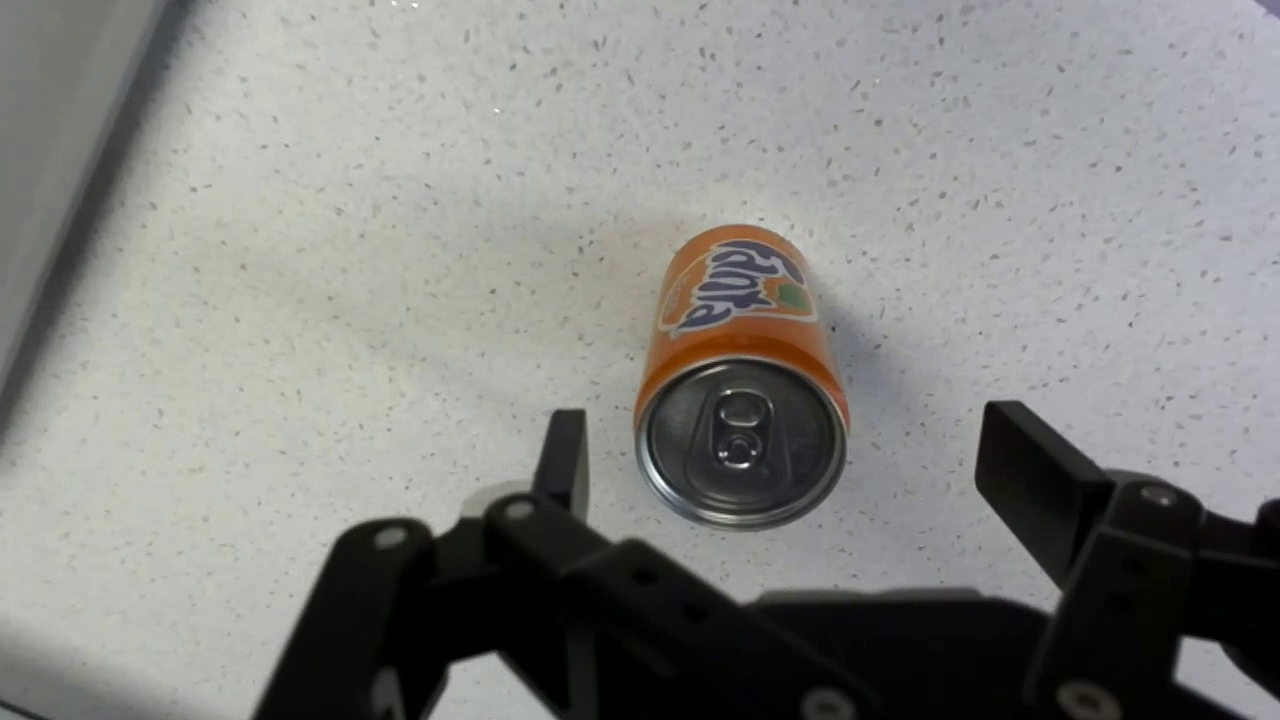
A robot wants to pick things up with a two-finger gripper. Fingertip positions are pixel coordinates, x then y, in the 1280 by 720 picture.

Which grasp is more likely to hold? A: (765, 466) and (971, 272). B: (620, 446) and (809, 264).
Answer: B

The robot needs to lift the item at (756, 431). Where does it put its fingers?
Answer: [[608, 387], [875, 386]]

